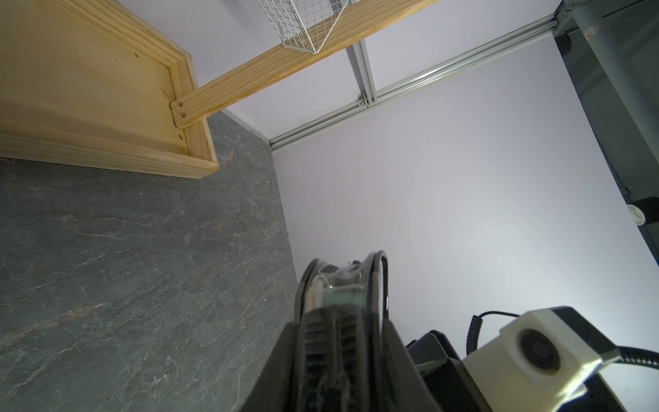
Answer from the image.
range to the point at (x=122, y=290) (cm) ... 29.6
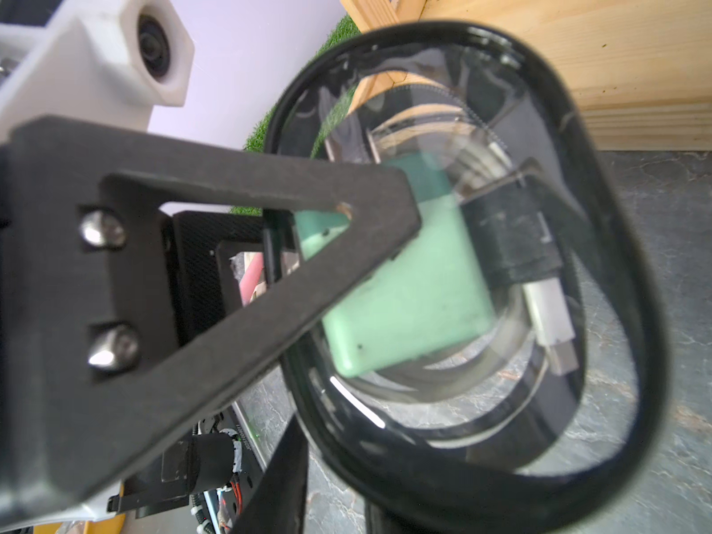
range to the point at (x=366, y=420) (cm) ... 7.7
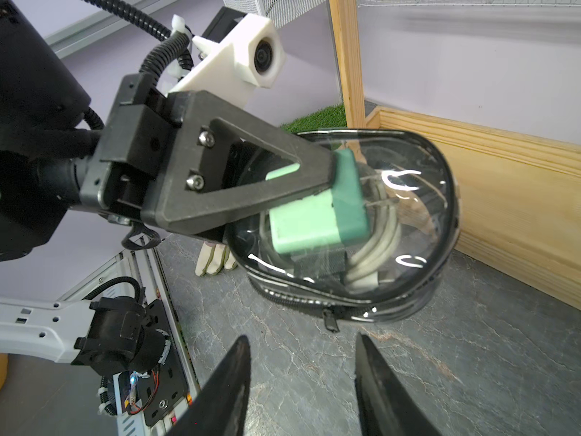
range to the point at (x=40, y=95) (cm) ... 13.0
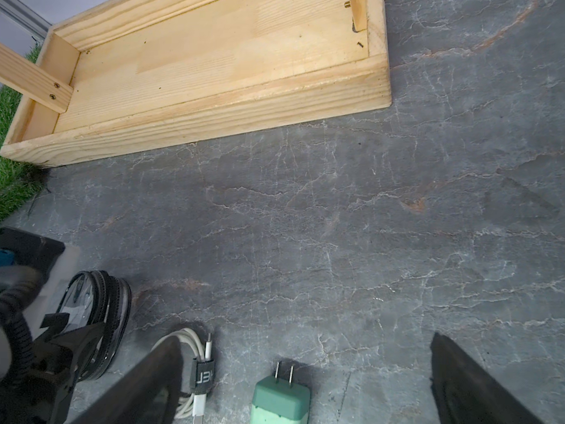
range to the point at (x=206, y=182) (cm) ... 33.9
